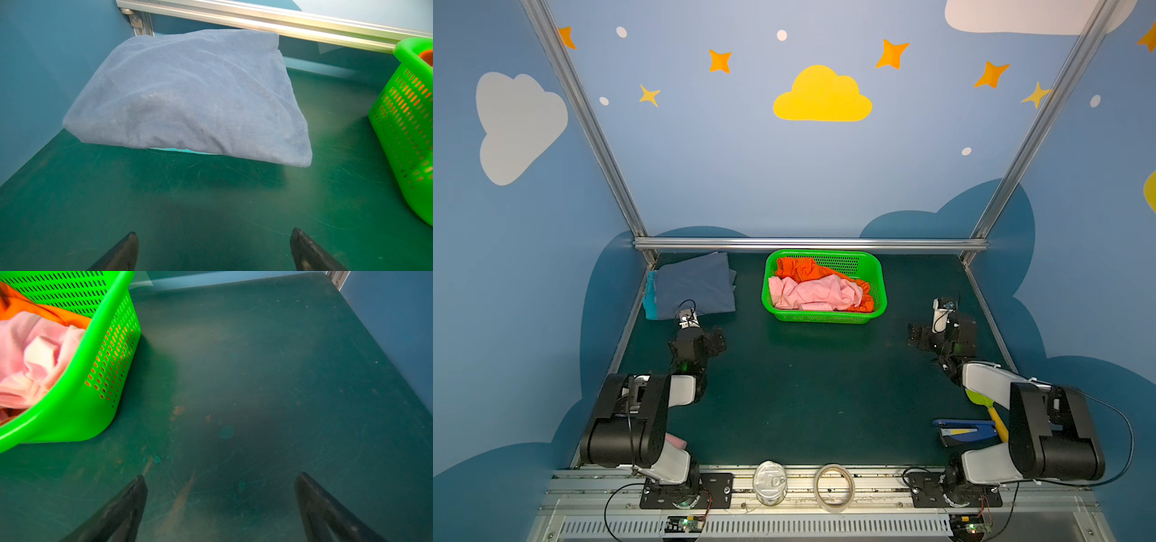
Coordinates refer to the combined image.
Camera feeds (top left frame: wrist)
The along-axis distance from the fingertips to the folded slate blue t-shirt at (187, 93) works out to 8.0 centimeters.
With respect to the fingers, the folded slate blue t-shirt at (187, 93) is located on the left.
